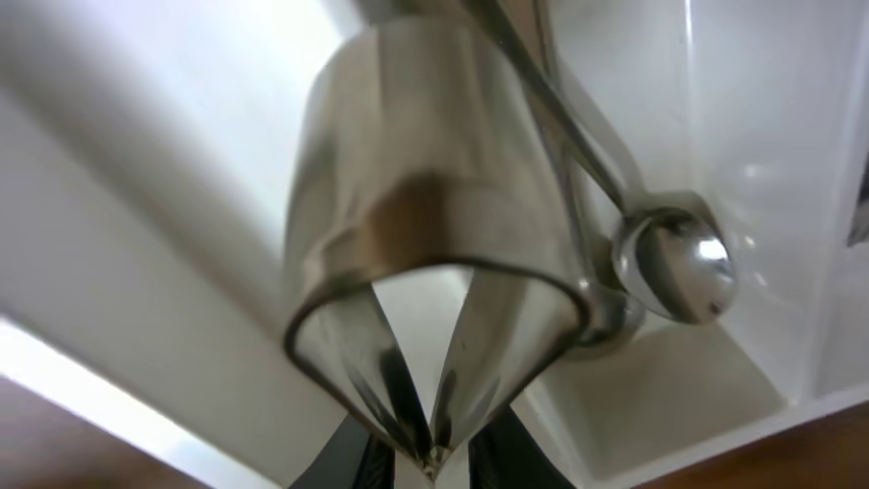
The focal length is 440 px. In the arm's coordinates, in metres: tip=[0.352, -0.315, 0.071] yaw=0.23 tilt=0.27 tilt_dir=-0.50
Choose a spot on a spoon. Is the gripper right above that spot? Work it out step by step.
Spoon: pixel (671, 260)
Spot straight below the gripper: (392, 220)
Gap right in the picture: about 0.103 m
Gap up in the picture: about -0.018 m
Picture right, in the arm's axes = (cos(yaw), sin(yaw)) = (cos(0.23), sin(0.23)) = (0.974, 0.228)
Picture up, in the arm's axes = (-sin(yaw), cos(yaw)) = (-0.228, 0.974)
Move = gap right * picture right + gap up * picture up = 0.103 * (0.974, 0.228) + (-0.018) * (-0.228, 0.974) = (0.104, 0.006) m
Target = tip + move = (0.352, -0.315) + (0.104, 0.006) = (0.456, -0.309) m
Length of the move = sqrt(0.104^2 + 0.006^2) = 0.104 m
Lined up (within 0.02 m)? 0.104 >= 0.02, so no
